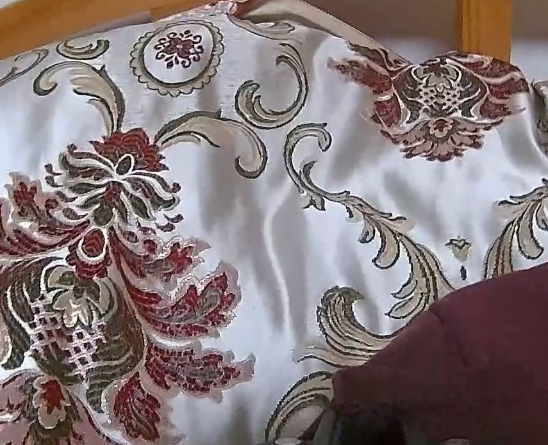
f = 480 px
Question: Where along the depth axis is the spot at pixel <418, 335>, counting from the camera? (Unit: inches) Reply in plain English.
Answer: In camera coordinates, the spot at pixel <418, 335> has a depth of 7.2 in.

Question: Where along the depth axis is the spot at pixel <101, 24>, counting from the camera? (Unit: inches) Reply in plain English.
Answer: In camera coordinates, the spot at pixel <101, 24> has a depth of 15.0 in.

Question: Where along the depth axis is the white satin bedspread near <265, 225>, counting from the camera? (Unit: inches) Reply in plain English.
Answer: In camera coordinates, the white satin bedspread near <265, 225> has a depth of 10.6 in.

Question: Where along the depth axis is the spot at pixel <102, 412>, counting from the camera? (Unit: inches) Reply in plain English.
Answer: In camera coordinates, the spot at pixel <102, 412> has a depth of 7.3 in.

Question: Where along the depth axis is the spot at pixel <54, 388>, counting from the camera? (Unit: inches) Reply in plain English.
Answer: In camera coordinates, the spot at pixel <54, 388> has a depth of 7.0 in.

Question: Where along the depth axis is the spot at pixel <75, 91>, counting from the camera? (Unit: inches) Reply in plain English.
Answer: In camera coordinates, the spot at pixel <75, 91> has a depth of 10.8 in.

